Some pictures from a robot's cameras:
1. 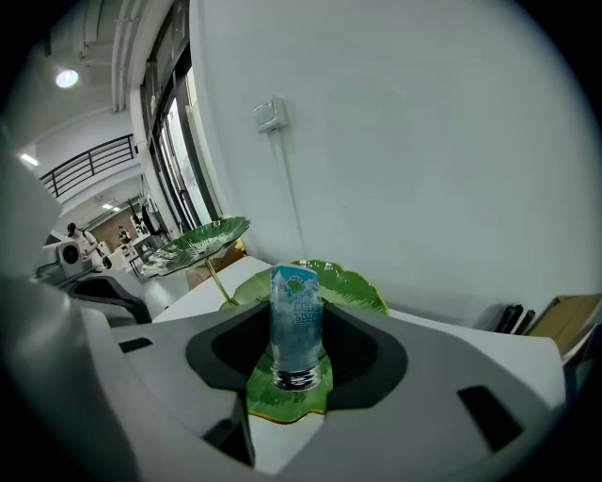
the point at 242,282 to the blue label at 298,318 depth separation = 16.4 in
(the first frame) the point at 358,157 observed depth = 11.4 in
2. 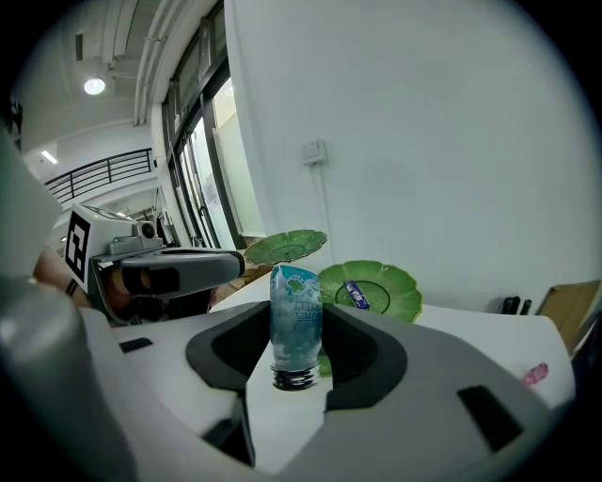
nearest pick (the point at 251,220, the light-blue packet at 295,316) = The light-blue packet at 295,316
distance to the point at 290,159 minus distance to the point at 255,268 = -6.4 in
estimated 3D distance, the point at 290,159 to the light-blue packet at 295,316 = 23.7 in
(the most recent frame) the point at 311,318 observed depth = 3.9 in
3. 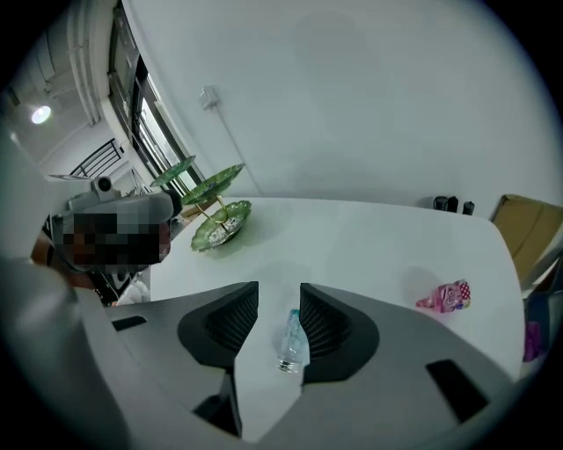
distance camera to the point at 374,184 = 15.0 in
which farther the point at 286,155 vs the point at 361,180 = The point at 286,155
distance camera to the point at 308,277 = 8.8 in
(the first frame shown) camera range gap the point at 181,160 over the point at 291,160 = 41.5 in
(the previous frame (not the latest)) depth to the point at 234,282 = 28.2 in
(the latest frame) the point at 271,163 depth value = 21.4 in
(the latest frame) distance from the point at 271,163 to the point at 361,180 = 14.3 in
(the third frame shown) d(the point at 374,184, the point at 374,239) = 10.6 in
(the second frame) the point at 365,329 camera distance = 2.5 in
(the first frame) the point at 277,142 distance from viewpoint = 15.0 in
